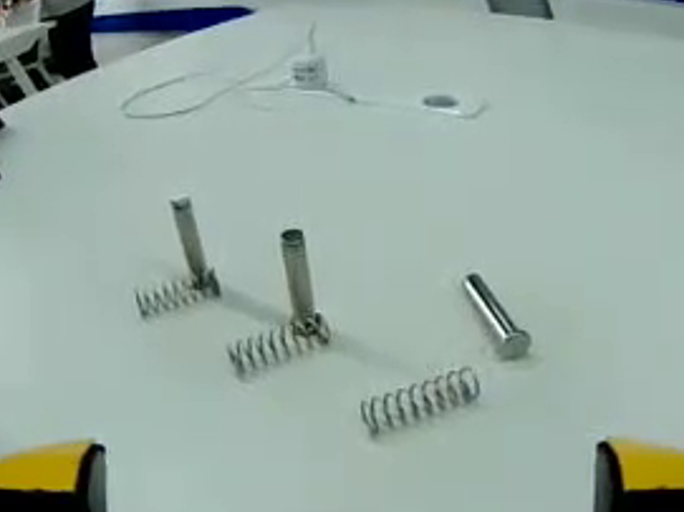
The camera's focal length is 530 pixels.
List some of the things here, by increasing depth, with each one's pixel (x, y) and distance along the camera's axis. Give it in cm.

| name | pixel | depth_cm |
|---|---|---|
| metal spring | [440, 394] | 22.5 |
| metal pin | [511, 341] | 23.9 |
| metal pin | [294, 245] | 24.7 |
| metal spring | [258, 351] | 26.2 |
| metal pin | [182, 210] | 28.7 |
| metal spring | [177, 293] | 30.6 |

